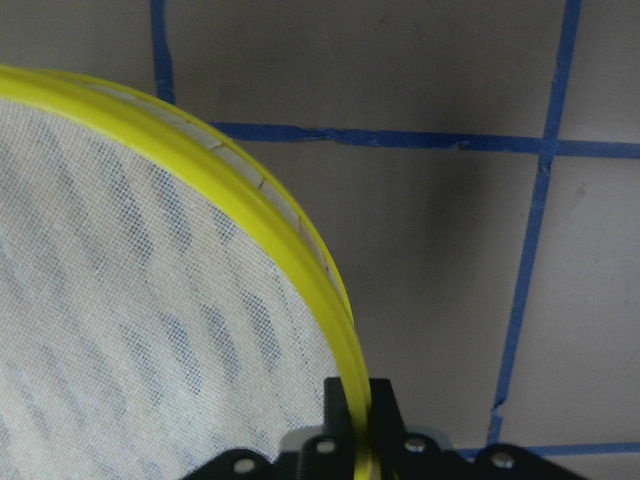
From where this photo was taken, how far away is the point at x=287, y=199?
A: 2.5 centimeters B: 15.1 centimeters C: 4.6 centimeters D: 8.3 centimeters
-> B
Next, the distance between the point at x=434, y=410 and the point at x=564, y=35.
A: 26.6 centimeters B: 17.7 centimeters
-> A
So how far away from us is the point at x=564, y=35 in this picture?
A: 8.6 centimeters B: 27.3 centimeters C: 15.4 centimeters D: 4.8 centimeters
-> B
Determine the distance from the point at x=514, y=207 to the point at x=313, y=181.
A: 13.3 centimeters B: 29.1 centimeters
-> A
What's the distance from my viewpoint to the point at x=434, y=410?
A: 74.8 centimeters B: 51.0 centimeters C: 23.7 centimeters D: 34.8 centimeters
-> D
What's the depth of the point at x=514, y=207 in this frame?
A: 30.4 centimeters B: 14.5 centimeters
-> A
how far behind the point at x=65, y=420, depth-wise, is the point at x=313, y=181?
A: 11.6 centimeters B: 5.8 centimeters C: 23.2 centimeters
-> A
